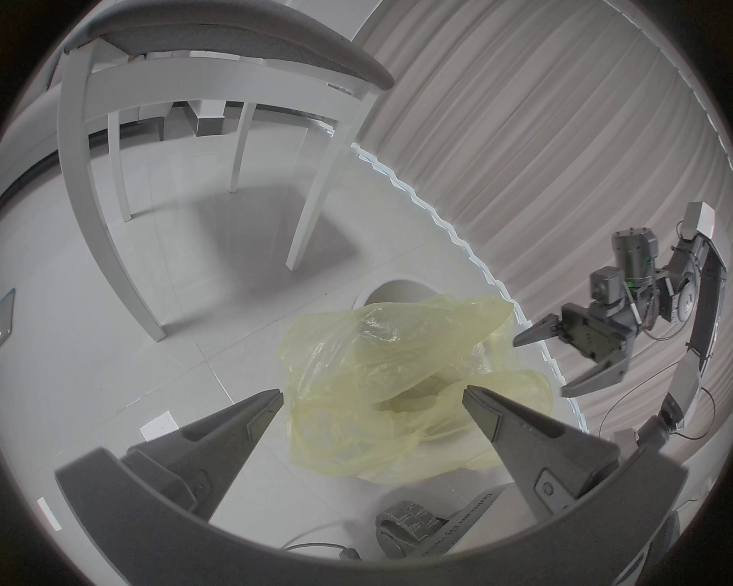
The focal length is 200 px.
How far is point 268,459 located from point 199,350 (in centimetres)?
22.4

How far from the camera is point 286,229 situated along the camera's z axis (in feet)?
1.803

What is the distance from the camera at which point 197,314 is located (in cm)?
30.8

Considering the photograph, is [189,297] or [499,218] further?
[499,218]

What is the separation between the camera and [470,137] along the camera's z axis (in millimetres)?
973

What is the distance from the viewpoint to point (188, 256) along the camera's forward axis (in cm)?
35.1

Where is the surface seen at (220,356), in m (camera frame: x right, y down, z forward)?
(-0.267, 0.114, 0.296)

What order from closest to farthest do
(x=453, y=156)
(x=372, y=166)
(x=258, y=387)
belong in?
(x=258, y=387) → (x=453, y=156) → (x=372, y=166)

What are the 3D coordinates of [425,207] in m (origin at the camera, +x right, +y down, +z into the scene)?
(0.421, -0.639, 1.354)

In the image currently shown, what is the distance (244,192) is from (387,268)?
560 millimetres

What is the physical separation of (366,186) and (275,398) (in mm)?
1174

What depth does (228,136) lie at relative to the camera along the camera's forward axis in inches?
27.34

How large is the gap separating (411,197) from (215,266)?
1354 millimetres

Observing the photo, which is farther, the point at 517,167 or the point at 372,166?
the point at 372,166

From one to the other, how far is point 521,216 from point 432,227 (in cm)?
59.0

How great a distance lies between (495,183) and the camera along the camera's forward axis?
3.410ft

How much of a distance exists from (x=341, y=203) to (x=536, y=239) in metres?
1.194

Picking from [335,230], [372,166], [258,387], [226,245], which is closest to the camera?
[258,387]

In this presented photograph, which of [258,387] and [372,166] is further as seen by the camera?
[372,166]

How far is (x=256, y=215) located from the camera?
20.49 inches

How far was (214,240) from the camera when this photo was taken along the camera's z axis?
0.406 metres

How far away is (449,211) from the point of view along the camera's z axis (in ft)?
4.203

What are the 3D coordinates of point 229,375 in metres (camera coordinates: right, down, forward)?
(-0.244, 0.145, 0.288)
